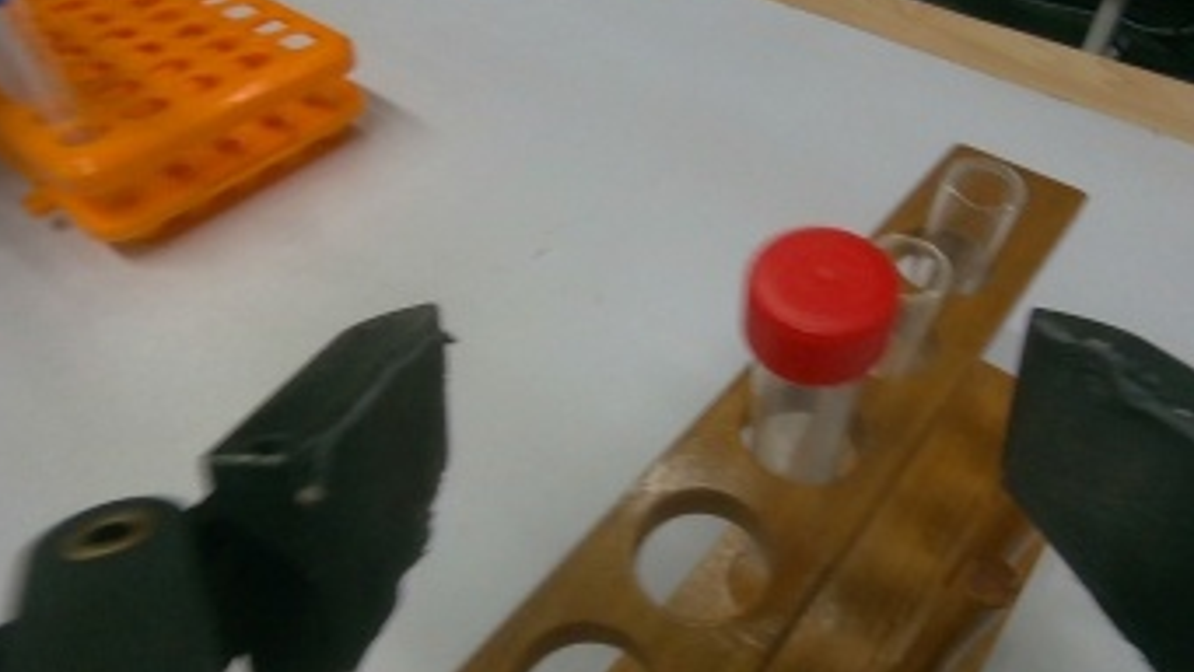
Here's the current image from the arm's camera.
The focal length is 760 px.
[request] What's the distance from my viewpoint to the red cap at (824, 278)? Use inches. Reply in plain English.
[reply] The z-distance from the camera to the red cap at (824, 278) is 4.1 in.
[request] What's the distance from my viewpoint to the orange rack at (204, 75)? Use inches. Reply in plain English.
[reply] The z-distance from the camera to the orange rack at (204, 75) is 12.1 in.
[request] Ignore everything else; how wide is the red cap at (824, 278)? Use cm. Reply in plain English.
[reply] Measured across, the red cap at (824, 278) comes to 2.0 cm.
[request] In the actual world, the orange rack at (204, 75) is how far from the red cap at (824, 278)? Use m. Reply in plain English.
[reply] Going straight from the orange rack at (204, 75) to the red cap at (824, 278) covers 0.302 m.
